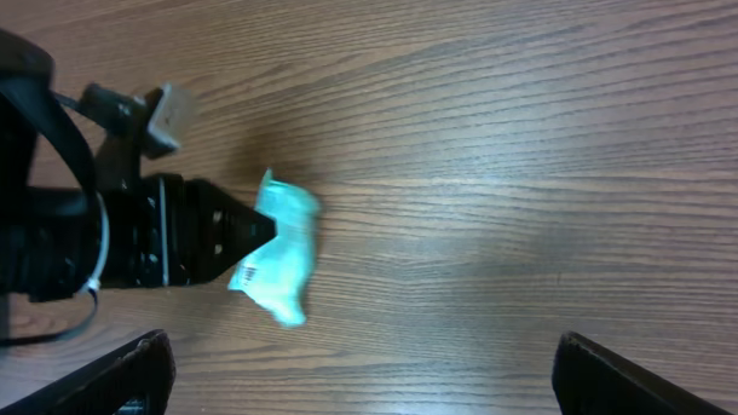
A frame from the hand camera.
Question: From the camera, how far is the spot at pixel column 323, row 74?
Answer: 38.3 cm

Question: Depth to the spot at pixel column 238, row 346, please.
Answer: 41.0 cm

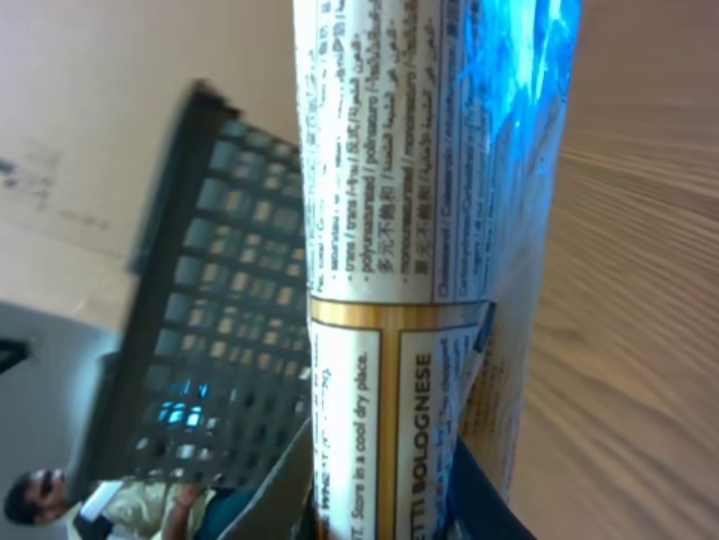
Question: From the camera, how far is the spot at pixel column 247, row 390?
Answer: 48.1 cm

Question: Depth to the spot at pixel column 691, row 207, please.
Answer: 22.6 cm

